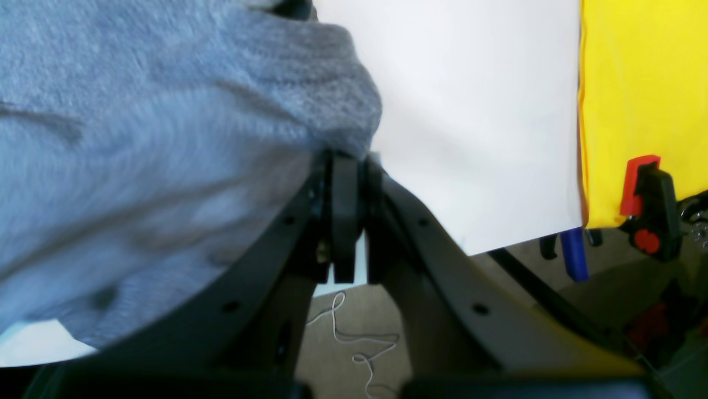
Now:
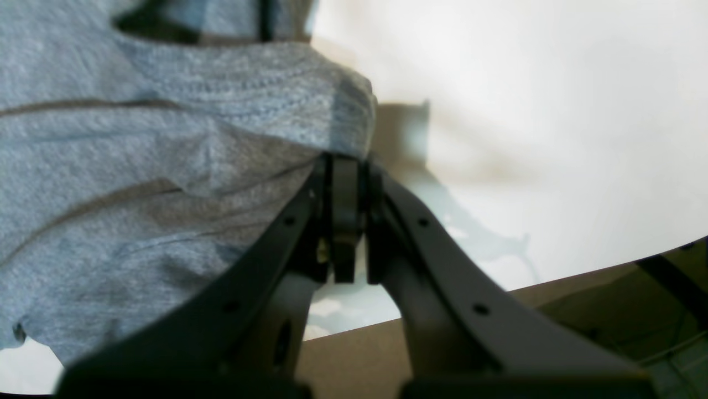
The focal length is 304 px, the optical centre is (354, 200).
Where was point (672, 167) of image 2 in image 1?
[496, 180]
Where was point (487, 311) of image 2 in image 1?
on the gripper
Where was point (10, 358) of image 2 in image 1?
out of view
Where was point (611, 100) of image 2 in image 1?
[447, 131]
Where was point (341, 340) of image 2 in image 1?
hidden
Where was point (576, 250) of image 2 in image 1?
hidden
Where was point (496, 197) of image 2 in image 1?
hidden
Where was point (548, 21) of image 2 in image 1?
[400, 78]
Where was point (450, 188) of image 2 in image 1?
hidden
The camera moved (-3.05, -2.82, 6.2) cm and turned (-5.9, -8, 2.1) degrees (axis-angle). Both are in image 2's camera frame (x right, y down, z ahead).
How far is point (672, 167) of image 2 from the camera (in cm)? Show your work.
Match in image 1: (496, 180)
Lens distortion: small
Corrected for the turn = (496, 180) rotated by (5.9, 8, -2.1) degrees = (553, 139)
Shift in x = 553 − 672 = -119 px
Pixels from centre = 553 − 354 = 199 px
Depth = (focal length × move right − pixels from centre × move ahead) / shift = (304 × (-3.05) − 199 × 6.2) / (-119) = (-927.2 − 1233.8) / (-119) = -2161 / (-119) = 18.2 cm
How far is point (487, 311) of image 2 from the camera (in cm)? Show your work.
Match in image 1: it moves with the camera, so can't triangulate
Depth ≈ 5.8 cm
